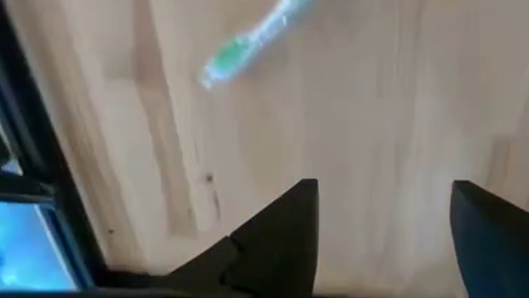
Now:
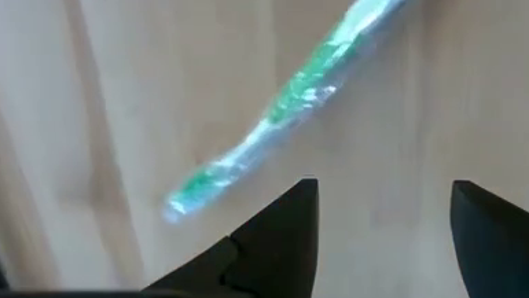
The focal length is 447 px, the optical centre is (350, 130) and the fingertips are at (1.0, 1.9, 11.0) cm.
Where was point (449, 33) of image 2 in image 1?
out of view
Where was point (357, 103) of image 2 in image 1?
out of view
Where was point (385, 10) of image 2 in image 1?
out of view
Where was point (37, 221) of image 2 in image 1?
[87, 93]
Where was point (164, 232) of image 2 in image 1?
[198, 100]
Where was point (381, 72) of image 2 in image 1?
out of view
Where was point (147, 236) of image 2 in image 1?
[183, 105]
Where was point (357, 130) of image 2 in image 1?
[364, 4]
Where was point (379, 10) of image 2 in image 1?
out of view
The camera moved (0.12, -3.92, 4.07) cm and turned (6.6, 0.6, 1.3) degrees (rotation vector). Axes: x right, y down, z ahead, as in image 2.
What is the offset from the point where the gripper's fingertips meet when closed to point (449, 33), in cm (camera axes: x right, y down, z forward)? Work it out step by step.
Same point in image 1: out of view, so can't triangulate
Depth by eye ≈ 18.3 cm
Right of the camera = (x - centre x) * depth / focal length = (449 - 350) * 18.3 / 447 = 4.1 cm
Down from the camera = (y - centre y) * depth / focal length = (33 - 130) * 18.3 / 447 = -4.0 cm
From the fingertips = (right, down, depth) - fingertips = (4.1, -4.0, 18.3) - (1.0, 1.9, 11.0) = (3.1, -5.9, 7.3) cm
If I closed now, would that point be between the fingertips? no
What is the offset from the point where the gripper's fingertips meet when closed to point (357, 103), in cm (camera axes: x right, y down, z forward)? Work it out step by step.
Same point in image 1: out of view, so can't triangulate
Depth by eye ≈ 20.0 cm
Right of the camera = (x - centre x) * depth / focal length = (357 - 350) * 20.0 / 447 = 0.3 cm
Down from the camera = (y - centre y) * depth / focal length = (103 - 130) * 20.0 / 447 = -1.2 cm
From the fingertips = (right, down, depth) - fingertips = (0.3, -1.2, 20.0) - (1.0, 1.9, 11.0) = (-0.7, -3.1, 9.0) cm
If I closed now, would that point be between the fingertips? no
